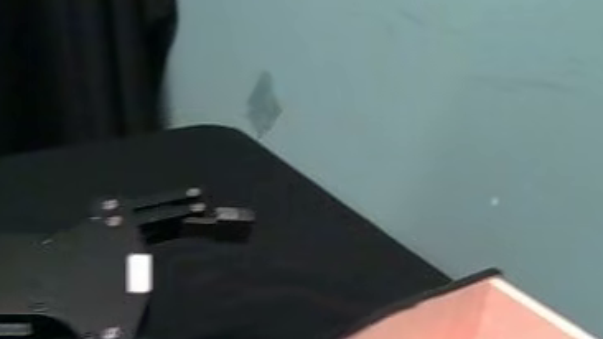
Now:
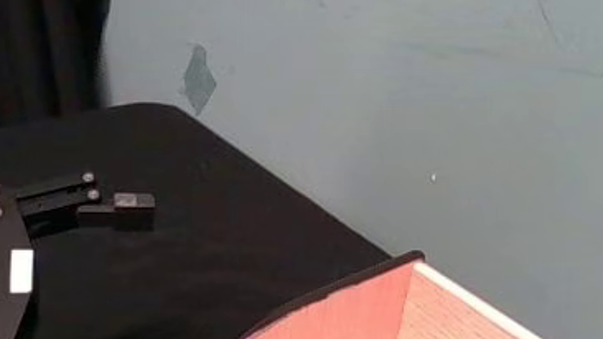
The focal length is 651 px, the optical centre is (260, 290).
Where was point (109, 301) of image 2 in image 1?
[184, 309]
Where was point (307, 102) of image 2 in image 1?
[370, 129]
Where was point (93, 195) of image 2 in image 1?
[198, 208]
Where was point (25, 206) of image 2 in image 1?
[141, 216]
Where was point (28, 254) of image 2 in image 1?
[147, 258]
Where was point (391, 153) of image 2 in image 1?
[453, 179]
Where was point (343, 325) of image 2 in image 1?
[426, 332]
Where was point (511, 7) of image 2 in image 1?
[578, 46]
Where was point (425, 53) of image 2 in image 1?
[491, 86]
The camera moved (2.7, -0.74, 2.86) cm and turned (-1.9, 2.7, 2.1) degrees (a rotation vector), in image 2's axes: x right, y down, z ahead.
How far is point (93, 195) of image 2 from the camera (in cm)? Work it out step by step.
Same point in image 1: (198, 208)
Lens distortion: small
Without the rotation = (198, 208) rotated by (1.9, -2.7, -2.1) degrees = (163, 188)
Parallax in x = 163 − 93 = 70 px
Pixels from centre = 163 − 260 = -97 px
Depth = (focal length × move right − pixels from centre × move ahead) ÷ parallax = (651 × 2.7 − (-97) × 2.86) ÷ 70 = (1757.7 − (-277.42)) ÷ 70 = 2035.12 ÷ 70 = 29.1 cm
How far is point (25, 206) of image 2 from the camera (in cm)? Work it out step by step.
Same point in image 1: (141, 216)
Lens distortion: small
Without the rotation = (141, 216) rotated by (1.9, -2.7, -2.1) degrees = (105, 198)
Parallax in x = 105 − 25 = 80 px
Pixels from centre = 105 − 260 = -155 px
Depth = (focal length × move right − pixels from centre × move ahead) ÷ parallax = (651 × 2.7 − (-155) × 2.86) ÷ 80 = (1757.7 − (-443.3)) ÷ 80 = 2201 ÷ 80 = 27.5 cm
